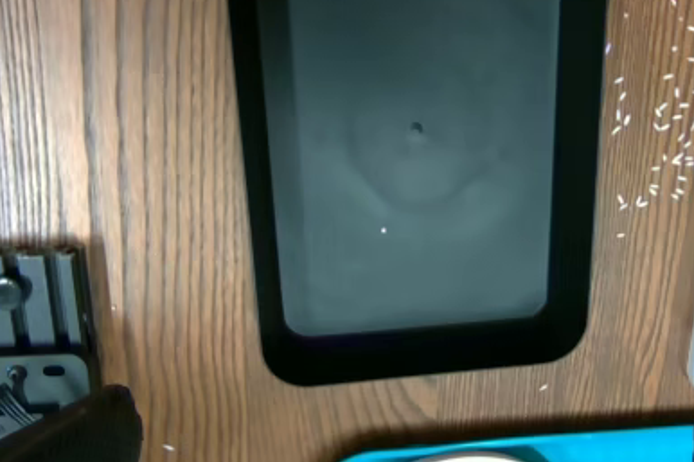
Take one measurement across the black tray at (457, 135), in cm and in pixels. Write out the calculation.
Real size ≈ 20.7 cm
Endpoints: (241, 135), (597, 135)
Apparent size = 597 - 241 = 356 px
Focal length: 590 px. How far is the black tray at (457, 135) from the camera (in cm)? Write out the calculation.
Depth = focal length * real size / apparent size = 590 * 20.7 / 356 = 34.3 cm
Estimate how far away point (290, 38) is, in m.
0.310
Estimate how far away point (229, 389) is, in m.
0.358
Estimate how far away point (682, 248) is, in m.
0.386
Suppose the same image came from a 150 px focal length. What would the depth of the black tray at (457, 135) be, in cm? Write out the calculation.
Depth = focal length * real size / apparent size = 150 * 20.7 / 356 = 8.7 cm
